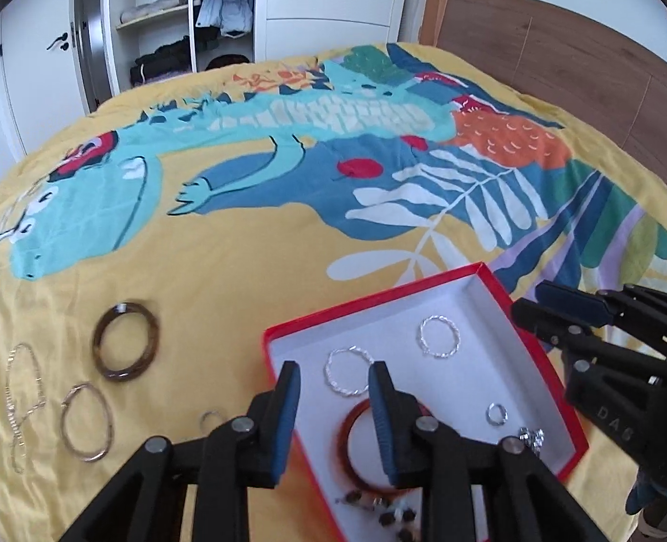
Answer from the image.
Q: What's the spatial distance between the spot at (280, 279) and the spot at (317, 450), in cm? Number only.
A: 14.7
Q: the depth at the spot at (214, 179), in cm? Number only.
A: 34.6
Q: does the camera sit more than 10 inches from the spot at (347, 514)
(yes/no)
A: No.
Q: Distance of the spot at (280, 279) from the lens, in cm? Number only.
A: 25.5
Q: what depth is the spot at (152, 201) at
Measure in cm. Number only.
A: 32.0
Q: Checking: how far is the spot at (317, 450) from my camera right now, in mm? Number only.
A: 170
